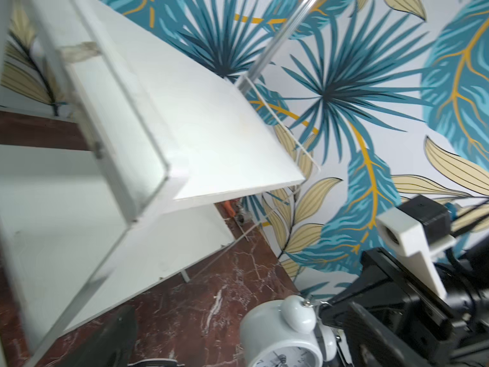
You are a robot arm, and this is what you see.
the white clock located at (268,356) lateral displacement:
3.1 centimetres to the right
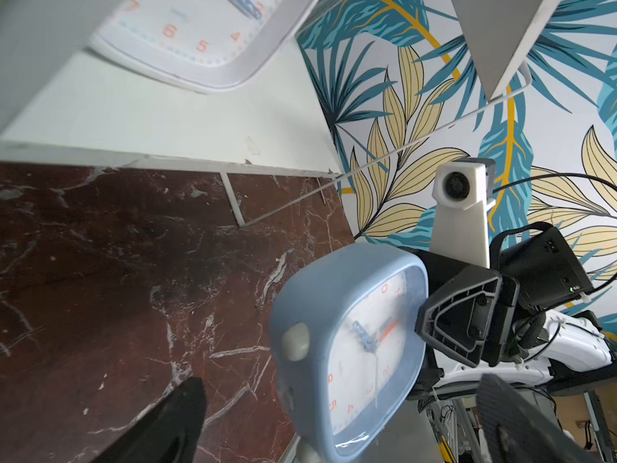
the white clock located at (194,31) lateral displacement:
6.4 centimetres to the left
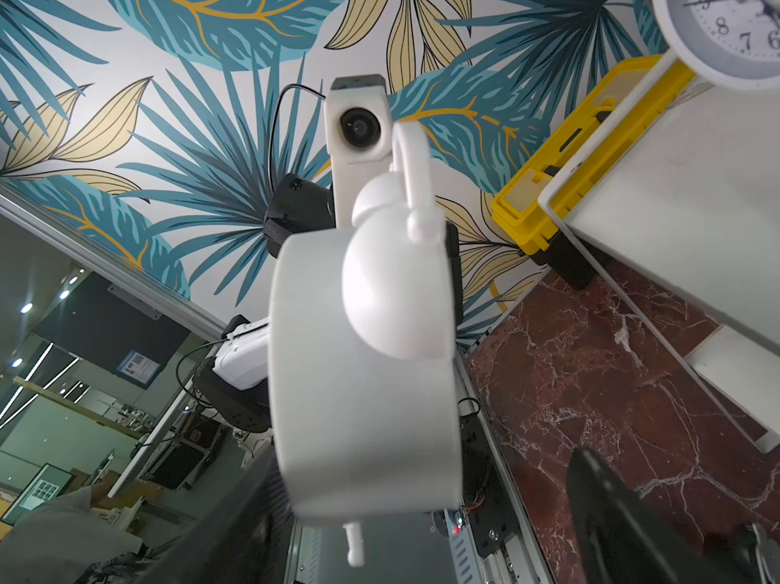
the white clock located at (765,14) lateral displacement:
13.7 centimetres to the right
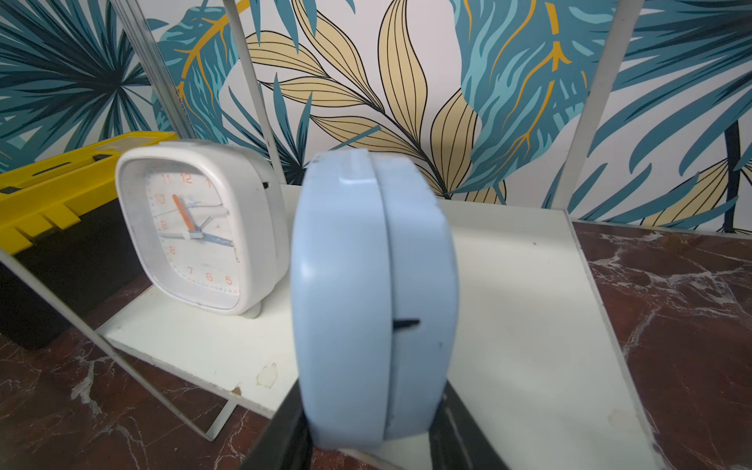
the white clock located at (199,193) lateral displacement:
9.4 centimetres to the left
